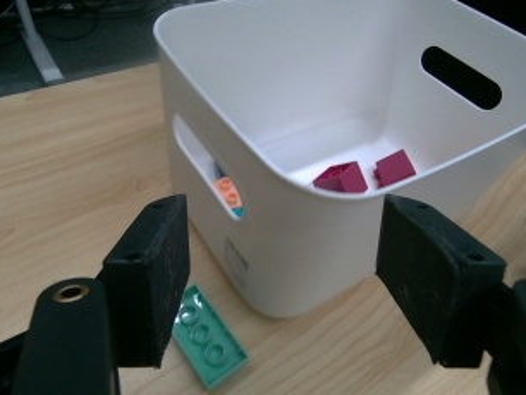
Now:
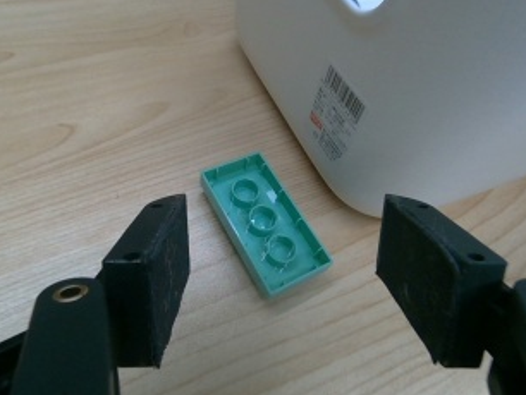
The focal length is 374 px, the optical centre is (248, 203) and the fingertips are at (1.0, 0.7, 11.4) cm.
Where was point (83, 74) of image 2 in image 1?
[66, 237]
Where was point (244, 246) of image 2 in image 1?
[189, 355]
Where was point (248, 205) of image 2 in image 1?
[190, 324]
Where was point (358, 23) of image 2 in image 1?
[235, 223]
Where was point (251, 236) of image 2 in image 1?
[194, 346]
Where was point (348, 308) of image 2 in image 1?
[266, 386]
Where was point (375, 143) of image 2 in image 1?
[260, 282]
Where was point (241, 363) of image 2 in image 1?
out of view
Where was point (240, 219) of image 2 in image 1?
[186, 335]
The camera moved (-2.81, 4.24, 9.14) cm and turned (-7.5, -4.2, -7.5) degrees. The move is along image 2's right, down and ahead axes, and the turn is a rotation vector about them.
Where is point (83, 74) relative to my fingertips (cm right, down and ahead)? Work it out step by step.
Match in image 1: (66, 237)
Lens distortion: small
Without the rotation = (66, 237) rotated by (7.5, 4.2, 7.5) degrees = (99, 166)
Disparity in y = 166 − 74 = 92 px
Pixels from centre = 166 − 203 = -37 px
Depth = (focal length × move down − pixels from centre × move ahead) ÷ disparity = (374 × 4.24 − (-37) × 9.14) ÷ 92 = (1585.76 − (-338.18)) ÷ 92 = 1923.94 ÷ 92 = 20.9 cm
Right of the camera = (x − centre x) × depth ÷ focal length = (83 − 248) × 20.9 ÷ 374 = -9.2 cm
Down from the camera = (y − centre y) × depth ÷ focal length = (74 − 203) × 20.9 ÷ 374 = -7.2 cm
Offset = (right, down, depth) − fingertips = (-9.2, -7.2, 20.9) − (1.0, 0.7, 11.4) = (-10.2, -7.9, 9.5) cm
Would the fingertips close on that exact spot? no
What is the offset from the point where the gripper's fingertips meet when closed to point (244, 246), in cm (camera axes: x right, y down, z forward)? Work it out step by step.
Match in image 1: (189, 355)
Lens distortion: small
Without the rotation = (189, 355) rotated by (7.5, 4.2, 7.5) degrees = (203, 293)
Disparity in y = 293 − 246 = 47 px
Pixels from centre = 293 − 203 = 90 px
Depth = (focal length × move down − pixels from centre × move ahead) ÷ disparity = (374 × 4.24 − 90 × 9.14) ÷ 47 = (1585.76 − 822.6) ÷ 47 = 763.16 ÷ 47 = 16.2 cm
Right of the camera = (x − centre x) × depth ÷ focal length = (244 − 248) × 16.2 ÷ 374 = -0.2 cm
Down from the camera = (y − centre y) × depth ÷ focal length = (246 − 203) × 16.2 ÷ 374 = 1.9 cm
Offset = (right, down, depth) − fingertips = (-0.2, 1.9, 16.2) − (1.0, 0.7, 11.4) = (-1.2, 1.2, 4.8) cm
Would the fingertips close on that exact spot? no
